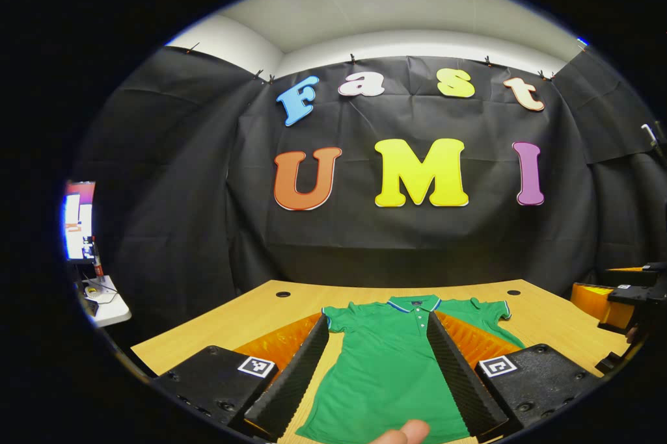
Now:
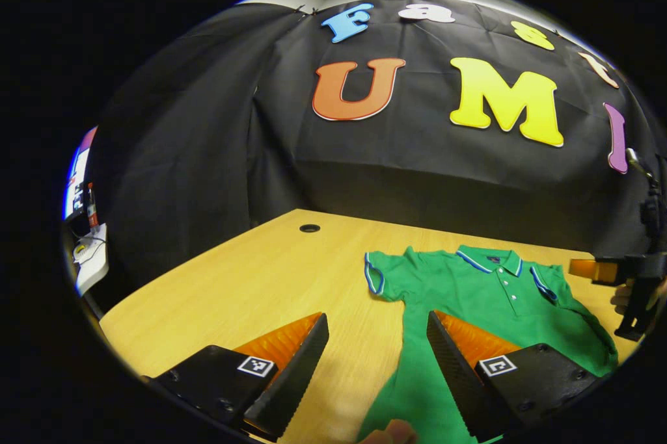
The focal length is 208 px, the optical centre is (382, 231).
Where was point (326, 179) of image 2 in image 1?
[291, 256]
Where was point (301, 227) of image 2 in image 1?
[277, 294]
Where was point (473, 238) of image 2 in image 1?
[405, 289]
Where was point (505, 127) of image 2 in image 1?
[417, 201]
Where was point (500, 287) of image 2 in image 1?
[414, 320]
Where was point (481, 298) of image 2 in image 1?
[397, 329]
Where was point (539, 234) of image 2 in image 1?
[463, 276]
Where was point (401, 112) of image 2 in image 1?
[339, 201]
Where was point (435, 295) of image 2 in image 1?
[364, 328]
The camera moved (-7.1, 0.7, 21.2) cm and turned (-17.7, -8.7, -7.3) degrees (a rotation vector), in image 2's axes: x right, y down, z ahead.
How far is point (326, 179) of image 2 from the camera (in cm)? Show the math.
Same point in image 1: (291, 256)
Lens distortion: too large to triangulate
Estimated depth ≈ 58.7 cm
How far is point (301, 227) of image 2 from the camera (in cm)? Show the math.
Same point in image 1: (277, 294)
Lens distortion: too large to triangulate
Estimated depth ≈ 50.3 cm
